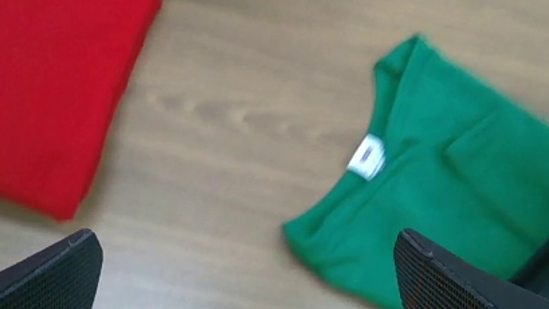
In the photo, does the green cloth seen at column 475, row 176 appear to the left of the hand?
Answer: No
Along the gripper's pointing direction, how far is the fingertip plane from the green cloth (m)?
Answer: About 0.167 m
